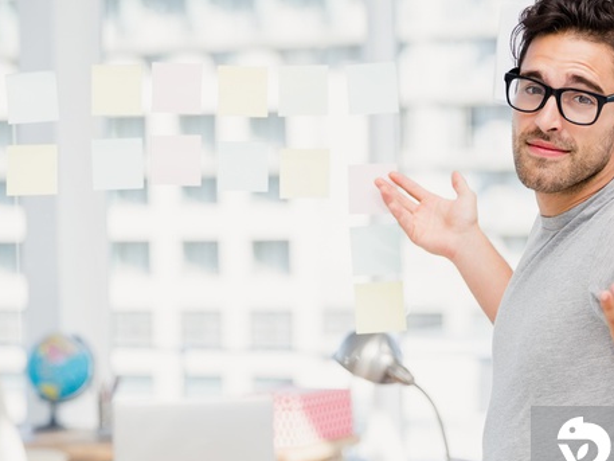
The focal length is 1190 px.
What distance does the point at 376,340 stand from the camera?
2.88 metres

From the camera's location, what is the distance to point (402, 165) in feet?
15.8

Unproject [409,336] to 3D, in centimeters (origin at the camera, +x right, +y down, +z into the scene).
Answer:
(41, 43, 482)

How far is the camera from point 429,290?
474 cm

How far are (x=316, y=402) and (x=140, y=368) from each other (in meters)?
1.30

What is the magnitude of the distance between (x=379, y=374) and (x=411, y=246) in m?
1.92

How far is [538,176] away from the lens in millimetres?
1812

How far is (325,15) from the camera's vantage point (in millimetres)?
5001

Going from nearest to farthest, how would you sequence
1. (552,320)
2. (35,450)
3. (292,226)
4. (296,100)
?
(552,320) < (296,100) < (35,450) < (292,226)

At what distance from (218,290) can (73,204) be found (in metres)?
0.73

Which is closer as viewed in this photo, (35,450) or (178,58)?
(35,450)

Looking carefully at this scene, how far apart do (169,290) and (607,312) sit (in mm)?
3839

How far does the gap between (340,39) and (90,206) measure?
1297 mm

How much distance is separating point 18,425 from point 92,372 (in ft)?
1.43

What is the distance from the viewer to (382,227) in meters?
2.57

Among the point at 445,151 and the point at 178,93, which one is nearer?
the point at 178,93

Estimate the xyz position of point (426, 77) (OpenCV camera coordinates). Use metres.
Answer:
(0.49, -0.62, 4.85)

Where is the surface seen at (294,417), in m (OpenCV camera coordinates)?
(-0.04, 0.64, 4.06)

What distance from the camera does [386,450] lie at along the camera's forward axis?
4763mm

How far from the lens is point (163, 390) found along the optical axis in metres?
5.21

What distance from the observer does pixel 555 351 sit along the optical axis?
173 cm

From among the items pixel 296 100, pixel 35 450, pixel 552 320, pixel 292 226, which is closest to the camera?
pixel 552 320

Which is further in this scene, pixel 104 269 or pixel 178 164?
pixel 104 269
